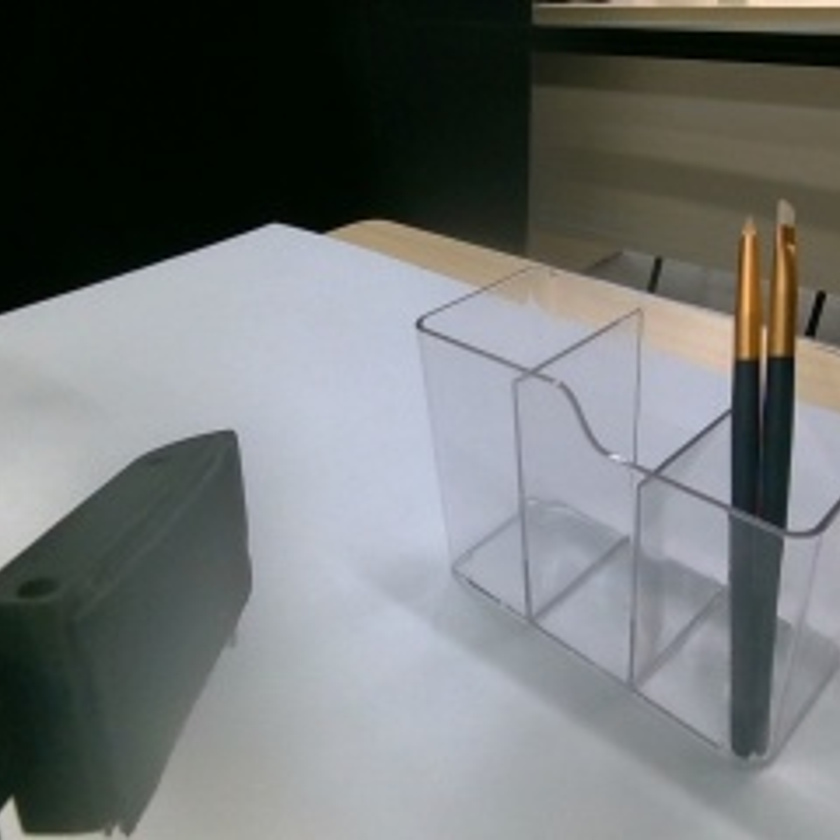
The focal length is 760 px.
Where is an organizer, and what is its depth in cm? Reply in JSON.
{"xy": [551, 516], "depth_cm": 22.1}
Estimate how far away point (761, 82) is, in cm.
139.4
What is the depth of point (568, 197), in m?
1.813
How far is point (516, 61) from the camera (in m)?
1.319
